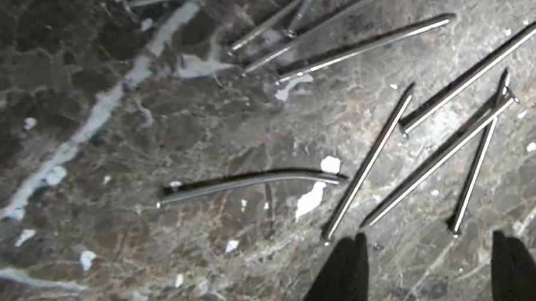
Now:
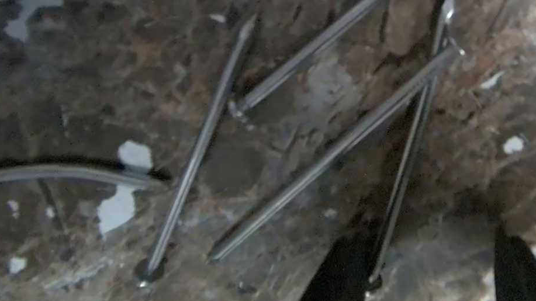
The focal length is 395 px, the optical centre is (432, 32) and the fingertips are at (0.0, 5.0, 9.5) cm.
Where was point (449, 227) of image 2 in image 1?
[497, 195]
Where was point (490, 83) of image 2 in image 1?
[522, 115]
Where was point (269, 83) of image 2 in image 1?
[416, 118]
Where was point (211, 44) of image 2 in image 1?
[387, 99]
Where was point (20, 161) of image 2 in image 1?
[258, 172]
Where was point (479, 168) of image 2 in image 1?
[514, 160]
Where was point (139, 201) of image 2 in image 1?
[325, 194]
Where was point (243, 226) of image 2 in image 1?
[385, 204]
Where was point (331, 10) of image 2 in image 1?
[451, 81]
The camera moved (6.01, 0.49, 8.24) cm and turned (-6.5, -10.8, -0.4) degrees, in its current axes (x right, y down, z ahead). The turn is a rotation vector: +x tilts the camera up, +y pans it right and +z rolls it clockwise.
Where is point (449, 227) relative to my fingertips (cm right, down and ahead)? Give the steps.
In image 1: (497, 195)
Lens distortion: small
With the camera's turn undone = (497, 195) rotated by (6.5, 10.8, 0.4) degrees = (572, 152)
Disparity in x = 572 - 449 = 123 px
Pixels from centre = 572 - 432 = 140 px
Depth = (focal length · move right - pixels from centre · move ahead) / disparity = (395 · 6.01 - 140 · 8.24) / 123 = (2373.95 - 1153.6) / 123 = 1220.35 / 123 = 9.9 cm
Right of the camera ≈ 0.4 cm
Down from the camera ≈ 4.6 cm
From the fingertips = (right, down, depth) - fingertips = (0.4, 4.6, 9.9) - (0.0, 5.0, 9.5) = (0.4, -0.4, 0.4) cm
Between the fingers? maybe
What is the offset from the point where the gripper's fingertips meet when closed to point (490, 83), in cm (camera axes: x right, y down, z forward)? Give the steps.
In image 1: (522, 115)
Lens distortion: small
With the camera's turn undone = (522, 115) rotated by (6.5, 10.8, 0.4) degrees = (602, 74)
Disparity in x = 602 - 490 = 112 px
Pixels from centre = 602 - 432 = 170 px
Depth = (focal length · move right - pixels from centre · move ahead) / disparity = (395 · 6.01 - 170 · 8.24) / 112 = (2373.95 - 1400.8) / 112 = 973.15 / 112 = 8.7 cm
Right of the camera = (x - centre x) · depth / focal length = (490 - 432) · 8.7 / 395 = 1.3 cm
Down from the camera = (y - centre y) · depth / focal length = (83 - 32) · 8.7 / 395 = 1.1 cm
From the fingertips = (right, down, depth) - fingertips = (1.3, 1.1, 8.7) - (0.0, 5.0, 9.5) = (1.3, -3.9, -0.8) cm
Between the fingers? no
